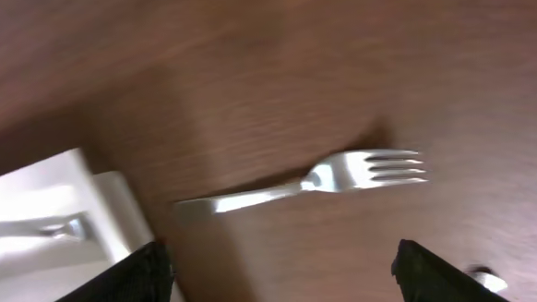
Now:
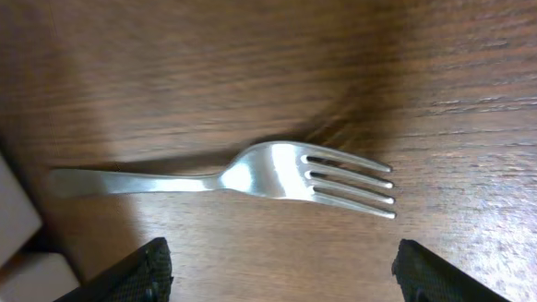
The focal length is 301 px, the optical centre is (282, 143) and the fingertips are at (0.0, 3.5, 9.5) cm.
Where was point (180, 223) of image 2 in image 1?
[272, 226]
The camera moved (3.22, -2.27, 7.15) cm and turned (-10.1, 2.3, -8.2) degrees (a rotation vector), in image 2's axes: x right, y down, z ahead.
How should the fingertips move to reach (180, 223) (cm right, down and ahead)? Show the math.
In image 1: (272, 226)
Lens distortion: small
Corrected for the turn = (272, 226) rotated by (10.1, -2.3, 8.2) degrees = (253, 168)
Disparity in x = 253 - 180 = 73 px
Pixels from centre = 253 - 282 = -29 px
Depth = (focal length * move right - pixels from centre * move ahead) / disparity = (301 * 3.22 - (-29) * 7.15) / 73 = (969.22 - (-207.35)) / 73 = 1176.57 / 73 = 16.1 cm
Right of the camera = (x - centre x) * depth / focal length = (180 - 282) * 16.1 / 301 = -5.5 cm
Down from the camera = (y - centre y) * depth / focal length = (223 - 143) * 16.1 / 301 = 4.3 cm
From the fingertips = (right, down, depth) - fingertips = (-5.5, 4.3, 16.1) - (0.0, 3.5, 9.5) = (-5.5, 0.8, 6.6) cm
If I closed now, would that point be between the fingertips? no
